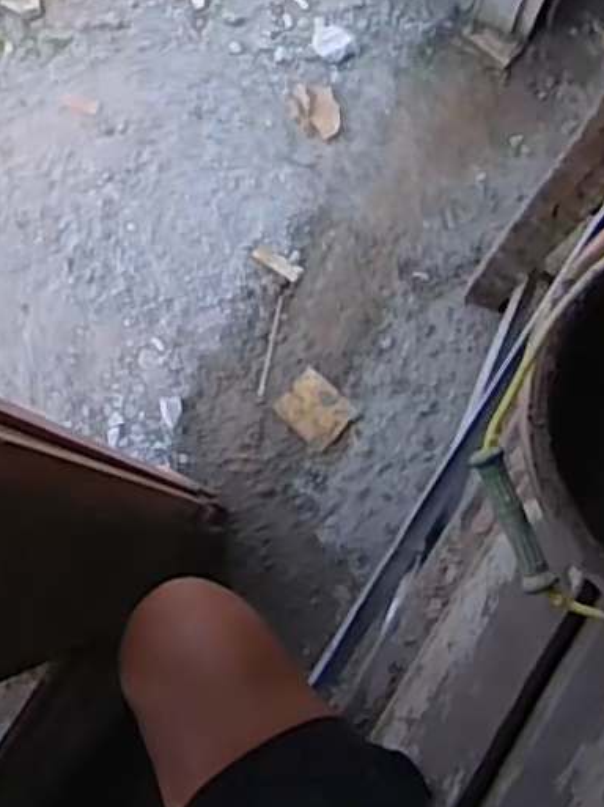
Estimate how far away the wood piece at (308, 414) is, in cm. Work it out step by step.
Edges: (289, 386), (341, 435)
Real size ≈ 14.6 cm
Size in the image = √((341 − 289)² + (435 − 386)²) = 71 px
Focal length ≈ 950 px
Depth = focal length × real size / size in the image = 950 × 14.6 / 71 = 195.4 cm
